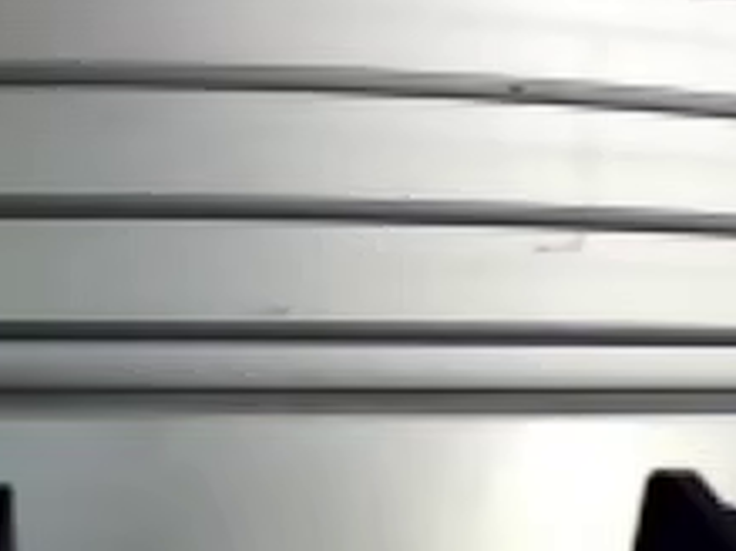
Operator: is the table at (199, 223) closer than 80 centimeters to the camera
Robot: yes
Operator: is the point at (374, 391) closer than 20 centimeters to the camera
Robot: no
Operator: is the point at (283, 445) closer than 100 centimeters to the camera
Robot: yes
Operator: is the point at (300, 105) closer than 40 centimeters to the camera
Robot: no
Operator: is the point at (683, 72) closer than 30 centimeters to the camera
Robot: no
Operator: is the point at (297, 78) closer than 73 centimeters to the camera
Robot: yes
